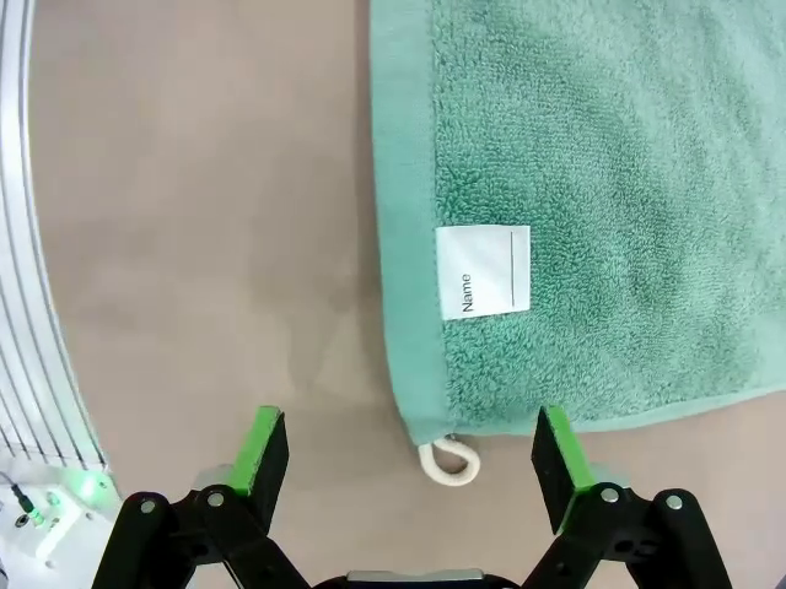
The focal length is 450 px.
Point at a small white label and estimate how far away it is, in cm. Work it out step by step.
Pixel: (484, 271)
Edges: (437, 273), (529, 269)
Span in the image = √((529 - 437)² + (273 - 269)²) = 92 px
True span ≈ 3.2 cm
Distance = focal length · true span / span in the image = 450 · 3.2 / 92 = 15.7 cm
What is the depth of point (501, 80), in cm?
12.8
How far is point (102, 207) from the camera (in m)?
0.136
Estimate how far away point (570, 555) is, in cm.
7.5
